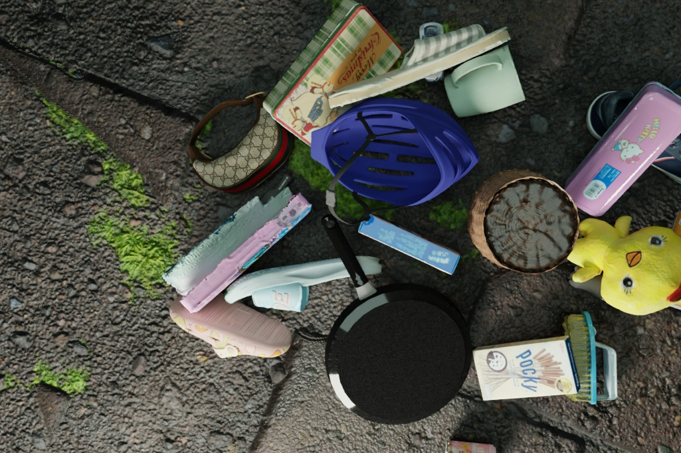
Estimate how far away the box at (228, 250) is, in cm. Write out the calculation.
Edges: (180, 301), (301, 194)
Real size across the line of sight: about 23.9 cm
Size in the image = sqrt((301 - 180)^2 + (301 - 194)^2) = 162 px
Focal length: about 610 px
Distance = focal length * real size / size in the image = 610 * 23.9 / 162 = 90.0 cm
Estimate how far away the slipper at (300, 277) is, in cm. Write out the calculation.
Edges: (224, 296), (381, 272)
Real size across the line of sight: about 24.0 cm
Size in the image = sqrt((381 - 224)^2 + (296 - 272)^2) = 159 px
Distance = focal length * real size / size in the image = 610 * 24.0 / 159 = 92.1 cm
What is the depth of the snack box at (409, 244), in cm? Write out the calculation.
Edges: (361, 222), (457, 265)
Real size across the line of sight: about 15.8 cm
Size in the image = sqrt((457 - 361)^2 + (265 - 222)^2) = 105 px
Distance = focal length * real size / size in the image = 610 * 15.8 / 105 = 91.8 cm
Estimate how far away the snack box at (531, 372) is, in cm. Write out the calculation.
Edges: (477, 377), (575, 364)
Real size across the line of sight: about 14.8 cm
Size in the image = sqrt((575 - 477)^2 + (377 - 364)^2) = 99 px
Distance = focal length * real size / size in the image = 610 * 14.8 / 99 = 91.2 cm
